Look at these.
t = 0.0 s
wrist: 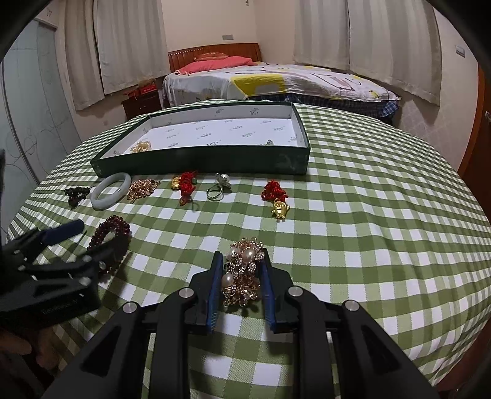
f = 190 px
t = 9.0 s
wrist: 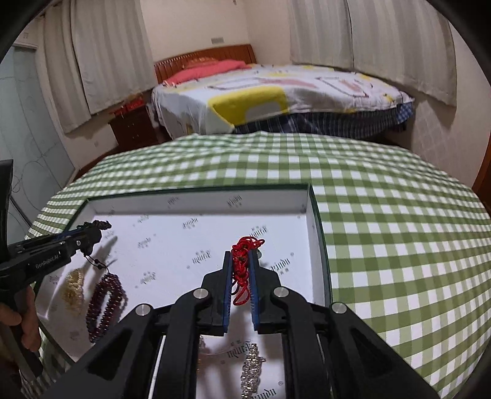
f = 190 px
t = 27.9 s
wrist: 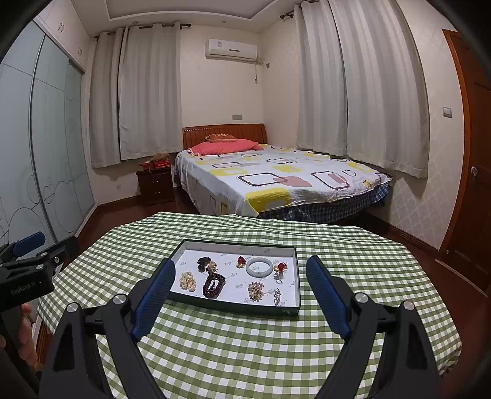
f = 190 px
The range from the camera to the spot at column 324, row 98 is 1.623 m.
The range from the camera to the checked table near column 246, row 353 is 0.256 m.
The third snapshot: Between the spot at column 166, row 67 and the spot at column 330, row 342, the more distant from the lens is the spot at column 166, row 67.
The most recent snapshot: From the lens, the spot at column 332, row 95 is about 1.516 m away.
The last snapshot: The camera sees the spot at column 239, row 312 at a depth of 0.339 m.
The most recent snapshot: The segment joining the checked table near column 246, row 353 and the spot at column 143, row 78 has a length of 2.862 m.
